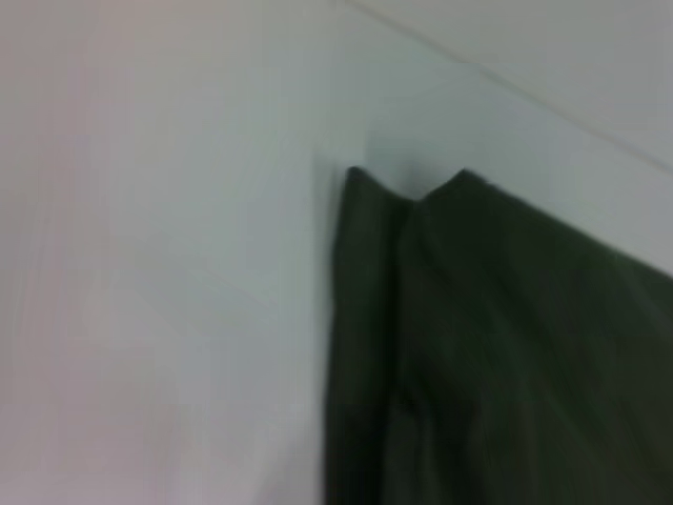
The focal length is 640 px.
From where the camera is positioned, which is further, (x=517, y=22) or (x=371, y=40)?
(x=517, y=22)

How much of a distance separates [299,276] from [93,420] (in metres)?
0.10

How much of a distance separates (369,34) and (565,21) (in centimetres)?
16.6

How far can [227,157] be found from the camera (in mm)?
264

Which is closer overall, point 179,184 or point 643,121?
point 179,184

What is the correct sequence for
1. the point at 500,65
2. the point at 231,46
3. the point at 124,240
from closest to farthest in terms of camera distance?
1. the point at 124,240
2. the point at 231,46
3. the point at 500,65

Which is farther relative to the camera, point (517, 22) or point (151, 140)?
point (517, 22)

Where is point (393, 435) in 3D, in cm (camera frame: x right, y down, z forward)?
(2.6, 7.3, 26.2)

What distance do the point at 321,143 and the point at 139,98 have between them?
0.08 metres

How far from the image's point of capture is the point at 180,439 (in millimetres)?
220

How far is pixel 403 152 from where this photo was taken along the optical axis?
1.029 feet

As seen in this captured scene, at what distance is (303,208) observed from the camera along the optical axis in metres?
0.28

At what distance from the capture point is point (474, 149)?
1.112 feet

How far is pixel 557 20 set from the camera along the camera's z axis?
415 mm

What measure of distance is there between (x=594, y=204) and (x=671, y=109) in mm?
133

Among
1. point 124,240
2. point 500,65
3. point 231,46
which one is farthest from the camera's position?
point 500,65

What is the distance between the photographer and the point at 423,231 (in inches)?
11.74

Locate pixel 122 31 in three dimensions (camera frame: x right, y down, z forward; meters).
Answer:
(-0.082, -0.090, 0.257)

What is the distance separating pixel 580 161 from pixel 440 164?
0.11 m

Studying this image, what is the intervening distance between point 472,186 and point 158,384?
6.93 inches

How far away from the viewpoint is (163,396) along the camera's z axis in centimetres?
22.2

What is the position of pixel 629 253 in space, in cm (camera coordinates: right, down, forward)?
(17.2, -0.2, 37.2)

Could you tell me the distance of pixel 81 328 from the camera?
0.707ft
